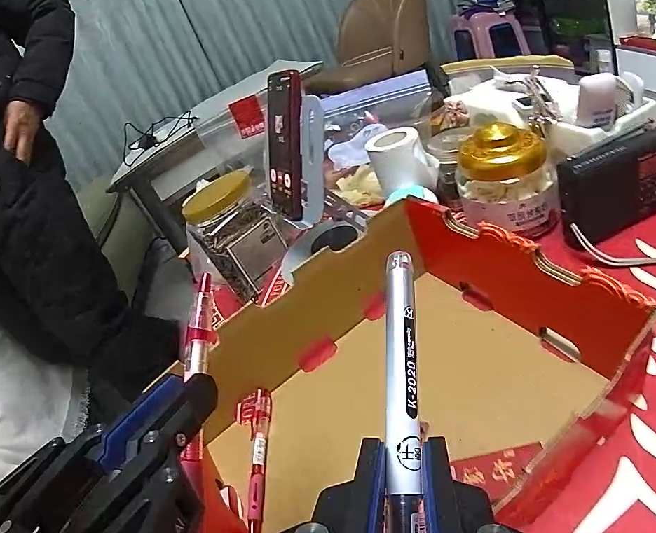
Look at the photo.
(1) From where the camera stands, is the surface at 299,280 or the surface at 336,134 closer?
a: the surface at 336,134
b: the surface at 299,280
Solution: b: the surface at 299,280
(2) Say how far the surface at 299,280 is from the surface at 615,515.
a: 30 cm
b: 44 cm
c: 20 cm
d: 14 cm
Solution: a: 30 cm
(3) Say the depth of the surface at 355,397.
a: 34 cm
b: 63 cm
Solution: a: 34 cm
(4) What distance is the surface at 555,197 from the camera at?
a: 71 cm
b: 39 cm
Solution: b: 39 cm
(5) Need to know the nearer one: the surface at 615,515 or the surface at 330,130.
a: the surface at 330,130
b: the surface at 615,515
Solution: b: the surface at 615,515
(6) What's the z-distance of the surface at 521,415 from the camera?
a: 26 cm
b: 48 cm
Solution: a: 26 cm
